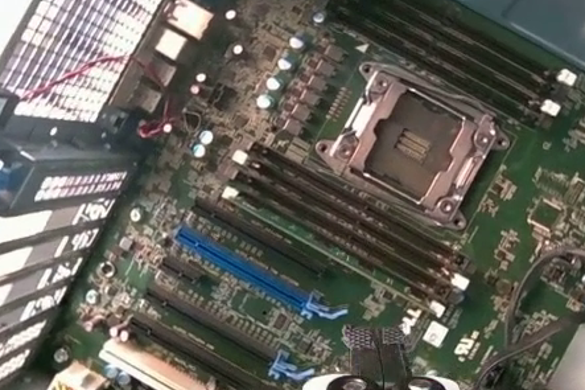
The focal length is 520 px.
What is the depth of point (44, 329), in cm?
31.6
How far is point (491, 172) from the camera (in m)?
0.321
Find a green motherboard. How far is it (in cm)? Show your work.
Position in the image: (283, 65)
Opposite edges: (310, 373), (450, 0)
Size in pixels = √((450 - 310)² + (373 - 0)²) = 398 px
Actual size ≈ 24.6 cm
Distance = focal length × actual size / size in pixels = 520 × 24.6 / 398 = 32.1 cm
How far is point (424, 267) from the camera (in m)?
0.319
